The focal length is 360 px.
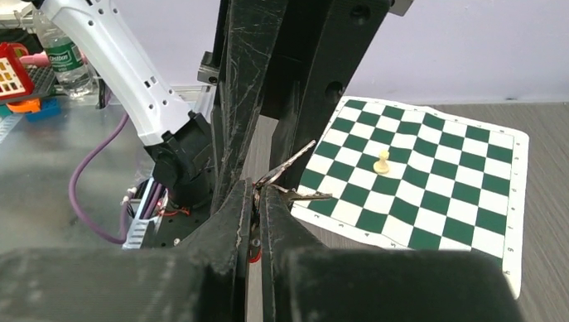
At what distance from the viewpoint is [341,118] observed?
68.6 centimetres

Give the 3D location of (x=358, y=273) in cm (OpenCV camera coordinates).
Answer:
(0.7, 1.0, 3.4)

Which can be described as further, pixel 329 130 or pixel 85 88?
pixel 85 88

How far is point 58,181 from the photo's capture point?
590mm

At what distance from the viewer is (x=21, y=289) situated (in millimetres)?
31

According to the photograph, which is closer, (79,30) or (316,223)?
(79,30)

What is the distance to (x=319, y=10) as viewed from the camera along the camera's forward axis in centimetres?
14.4

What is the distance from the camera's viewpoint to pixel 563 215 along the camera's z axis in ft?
1.704

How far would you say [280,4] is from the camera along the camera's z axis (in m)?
0.131

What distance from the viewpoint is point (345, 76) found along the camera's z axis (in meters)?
0.149

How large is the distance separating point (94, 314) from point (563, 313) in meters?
0.541

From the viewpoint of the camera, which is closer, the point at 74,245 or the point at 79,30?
the point at 79,30

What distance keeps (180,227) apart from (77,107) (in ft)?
1.429

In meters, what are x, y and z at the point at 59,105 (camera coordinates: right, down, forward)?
(-0.481, -0.119, 0.731)

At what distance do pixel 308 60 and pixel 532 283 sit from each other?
0.460 m

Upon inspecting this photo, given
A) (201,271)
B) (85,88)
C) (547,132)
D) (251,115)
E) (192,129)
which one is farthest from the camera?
(85,88)

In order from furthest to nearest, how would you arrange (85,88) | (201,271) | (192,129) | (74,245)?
(85,88) → (74,245) → (192,129) → (201,271)

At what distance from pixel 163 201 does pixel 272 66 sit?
0.441 metres

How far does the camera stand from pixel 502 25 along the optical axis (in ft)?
2.180

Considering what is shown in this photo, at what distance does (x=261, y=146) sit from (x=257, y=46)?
504mm

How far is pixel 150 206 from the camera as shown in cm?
55.0

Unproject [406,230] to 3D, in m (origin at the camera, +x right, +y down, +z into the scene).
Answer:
(0.167, 0.095, 0.506)

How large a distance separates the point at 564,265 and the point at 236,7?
0.530 m
